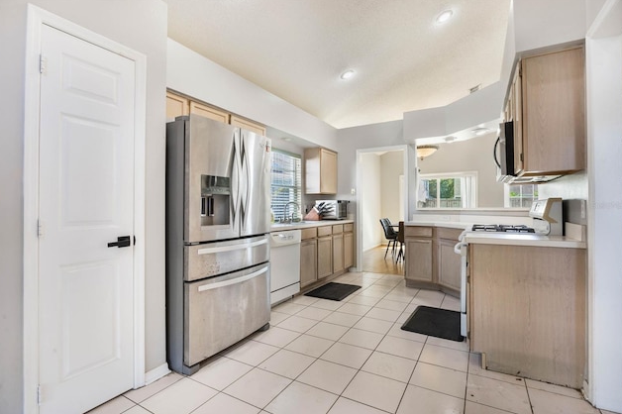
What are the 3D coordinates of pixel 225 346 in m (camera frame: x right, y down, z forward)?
(-0.66, 1.08, 2.28)

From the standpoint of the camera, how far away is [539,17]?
1.88m

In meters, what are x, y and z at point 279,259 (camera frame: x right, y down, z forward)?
(-0.36, 0.61, 3.39)

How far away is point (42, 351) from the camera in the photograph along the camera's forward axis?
149cm

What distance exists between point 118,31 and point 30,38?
49 centimetres

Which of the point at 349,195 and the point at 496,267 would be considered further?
the point at 349,195

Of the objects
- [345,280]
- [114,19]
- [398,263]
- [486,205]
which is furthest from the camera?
[486,205]

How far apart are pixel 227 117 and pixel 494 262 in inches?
108

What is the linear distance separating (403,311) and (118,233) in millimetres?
2834

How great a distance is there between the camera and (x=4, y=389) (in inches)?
54.4

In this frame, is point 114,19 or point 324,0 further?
point 324,0

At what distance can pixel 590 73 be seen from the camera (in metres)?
1.72

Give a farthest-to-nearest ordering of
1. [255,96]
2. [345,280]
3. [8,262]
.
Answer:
[345,280] > [255,96] > [8,262]

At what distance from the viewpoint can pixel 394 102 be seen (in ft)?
16.9

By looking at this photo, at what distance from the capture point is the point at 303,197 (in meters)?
5.13

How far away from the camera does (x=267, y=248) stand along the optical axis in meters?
2.79

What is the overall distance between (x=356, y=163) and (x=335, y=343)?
3.35 meters

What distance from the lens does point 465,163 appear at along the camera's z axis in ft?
25.0

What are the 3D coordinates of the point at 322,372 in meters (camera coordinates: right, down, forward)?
(0.08, 1.16, 2.06)

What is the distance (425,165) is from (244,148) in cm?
688

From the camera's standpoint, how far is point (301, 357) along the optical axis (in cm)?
228

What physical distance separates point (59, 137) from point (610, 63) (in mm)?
3073

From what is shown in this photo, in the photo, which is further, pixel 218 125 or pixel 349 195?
pixel 349 195
